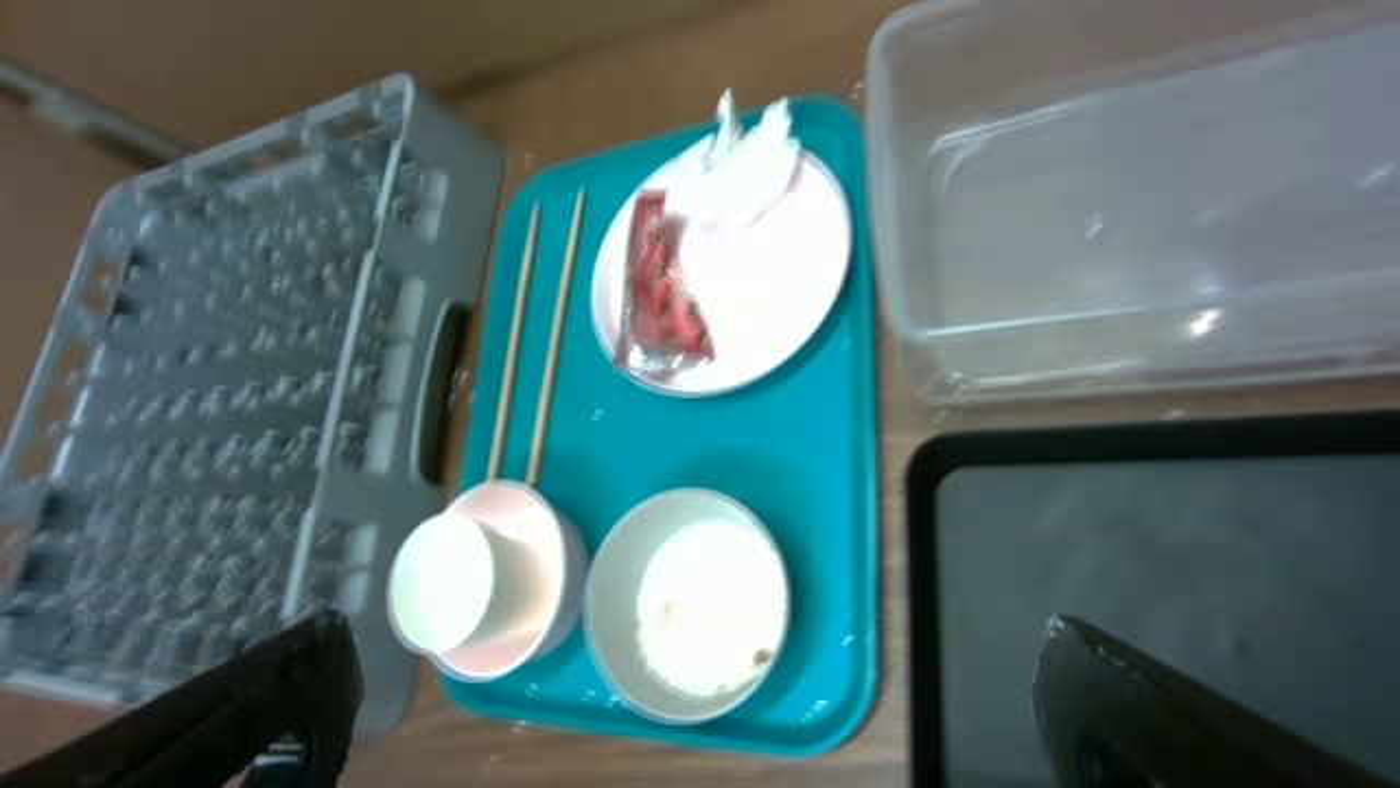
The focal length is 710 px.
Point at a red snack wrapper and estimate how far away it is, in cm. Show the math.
Location: (663, 340)
Opposite edges: (661, 375), (679, 225)
Span in the image = √((679 − 661)² + (375 − 225)²) = 151 px
True span ≈ 10.7 cm
Distance = focal length × true span / span in the image = 710 × 10.7 / 151 = 50.3 cm
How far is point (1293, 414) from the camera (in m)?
0.308
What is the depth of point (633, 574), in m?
0.426
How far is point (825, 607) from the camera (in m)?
0.391
